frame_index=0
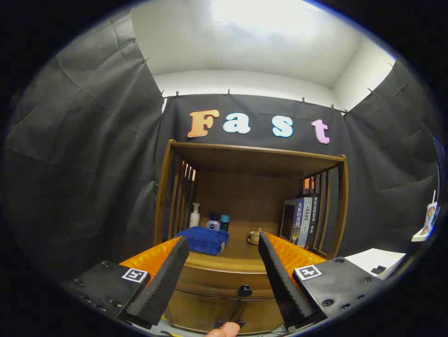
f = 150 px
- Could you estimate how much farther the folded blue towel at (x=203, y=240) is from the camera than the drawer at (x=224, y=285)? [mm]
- ~155 millimetres.
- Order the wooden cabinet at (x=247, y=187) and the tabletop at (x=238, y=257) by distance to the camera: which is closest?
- The tabletop.
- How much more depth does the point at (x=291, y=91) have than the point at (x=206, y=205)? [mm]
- ~1222 millimetres.
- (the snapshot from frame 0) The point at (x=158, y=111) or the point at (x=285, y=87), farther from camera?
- The point at (x=285, y=87).
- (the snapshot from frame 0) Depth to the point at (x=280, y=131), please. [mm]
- ~1299 millimetres.
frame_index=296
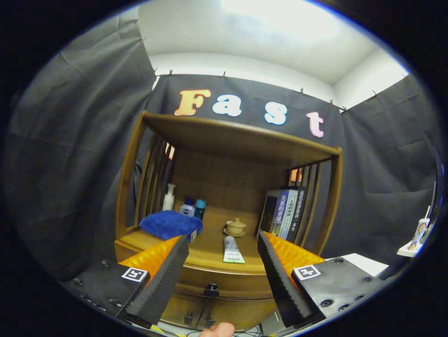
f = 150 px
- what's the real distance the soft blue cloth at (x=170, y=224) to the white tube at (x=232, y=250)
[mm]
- ~216 millimetres.
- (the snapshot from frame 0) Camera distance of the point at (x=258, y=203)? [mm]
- ~740 millimetres.
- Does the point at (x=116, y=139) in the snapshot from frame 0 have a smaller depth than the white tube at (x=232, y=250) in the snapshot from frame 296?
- No.
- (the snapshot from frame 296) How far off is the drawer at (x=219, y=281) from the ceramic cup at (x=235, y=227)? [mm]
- ~299 millimetres.
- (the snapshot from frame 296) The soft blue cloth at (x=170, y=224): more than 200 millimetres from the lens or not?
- Yes.
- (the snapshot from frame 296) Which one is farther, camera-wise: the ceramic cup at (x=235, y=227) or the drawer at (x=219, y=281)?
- The ceramic cup.
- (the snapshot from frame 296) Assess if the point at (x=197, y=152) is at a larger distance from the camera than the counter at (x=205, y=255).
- Yes.
